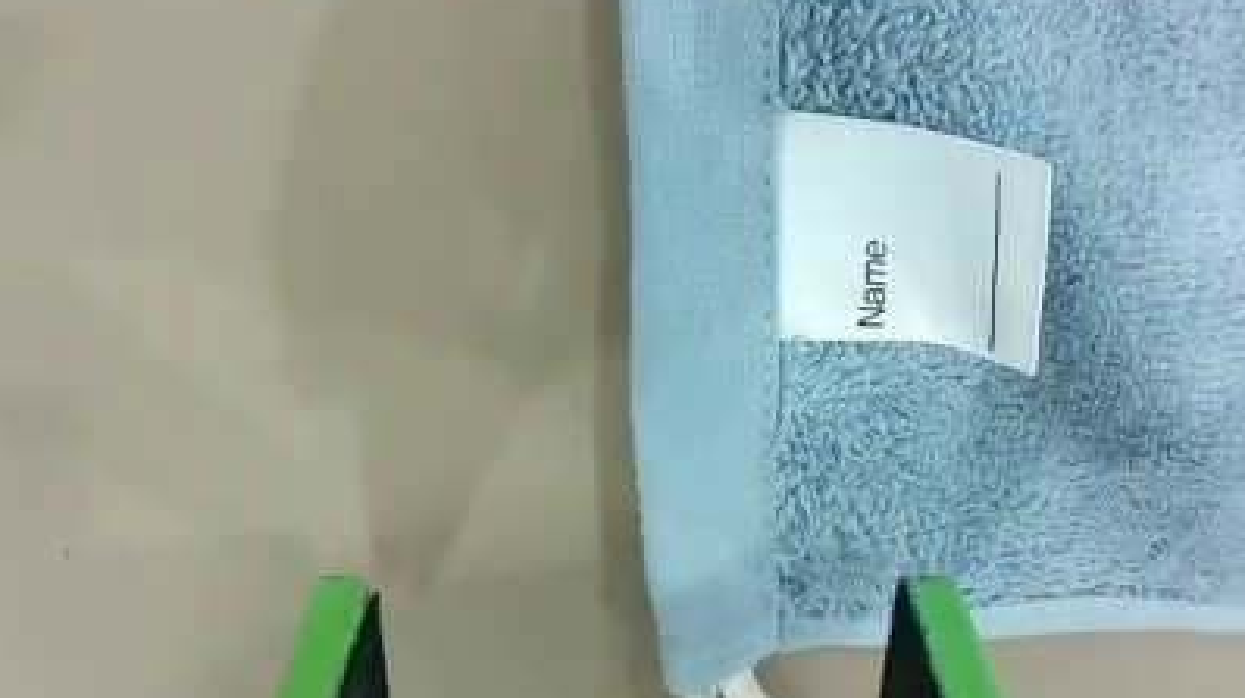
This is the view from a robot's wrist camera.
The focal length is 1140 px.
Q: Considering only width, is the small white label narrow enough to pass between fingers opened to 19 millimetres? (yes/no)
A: No.
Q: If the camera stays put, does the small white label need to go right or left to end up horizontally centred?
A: Left.
